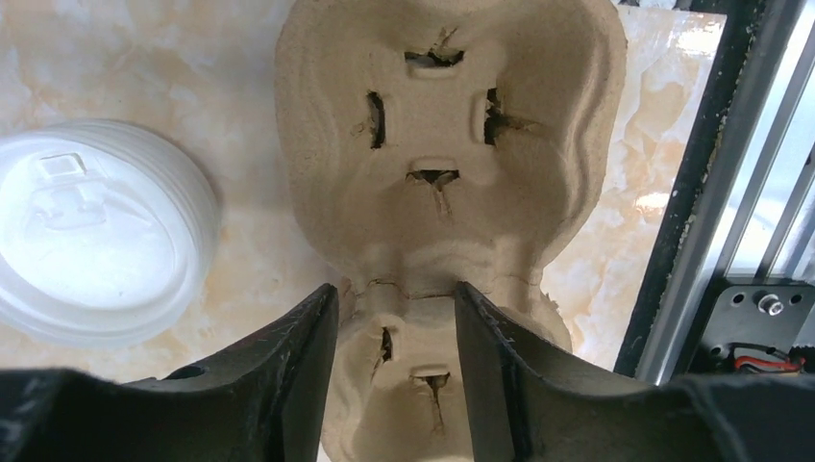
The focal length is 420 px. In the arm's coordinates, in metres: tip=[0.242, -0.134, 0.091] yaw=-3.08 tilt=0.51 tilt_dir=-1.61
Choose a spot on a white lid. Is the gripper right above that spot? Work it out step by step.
White lid: pixel (109, 209)
Going straight down, the gripper lands at: (396, 291)
Error right in the image: about -0.115 m
Error up in the image: about 0.021 m
Image right, in the arm's axes = (cos(yaw), sin(yaw)) = (cos(-3.08), sin(-3.08)) = (-0.998, -0.062)
Image up, in the arm's axes = (-sin(yaw), cos(yaw)) = (0.062, -0.998)
Move = error right * image right + error up * image up = -0.115 * (-0.998, -0.062) + 0.021 * (0.062, -0.998) = (0.116, -0.014) m
Target = tip + move = (0.242, -0.134) + (0.116, -0.014) = (0.358, -0.148) m
Distance to move = sqrt(0.116^2 + (-0.014)^2) = 0.117 m
Lined up (within 0.02 m)? 0.117 >= 0.02, so no
